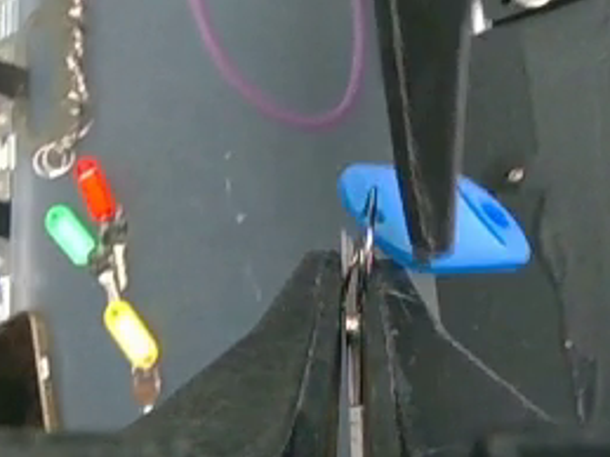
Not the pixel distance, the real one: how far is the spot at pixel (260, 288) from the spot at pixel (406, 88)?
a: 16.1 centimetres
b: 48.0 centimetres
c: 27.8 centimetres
b
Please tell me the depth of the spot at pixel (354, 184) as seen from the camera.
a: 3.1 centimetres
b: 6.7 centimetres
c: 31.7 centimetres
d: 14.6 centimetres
d
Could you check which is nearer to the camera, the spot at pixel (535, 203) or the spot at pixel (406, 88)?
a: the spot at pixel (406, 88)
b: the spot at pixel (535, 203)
a
